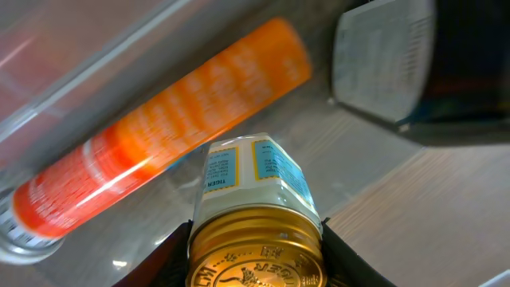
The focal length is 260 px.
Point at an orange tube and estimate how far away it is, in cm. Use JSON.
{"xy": [160, 143], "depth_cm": 9.6}
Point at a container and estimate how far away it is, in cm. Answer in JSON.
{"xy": [88, 59], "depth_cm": 11.4}
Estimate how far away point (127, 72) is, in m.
0.12
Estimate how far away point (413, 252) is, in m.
0.17
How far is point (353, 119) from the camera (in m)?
0.14
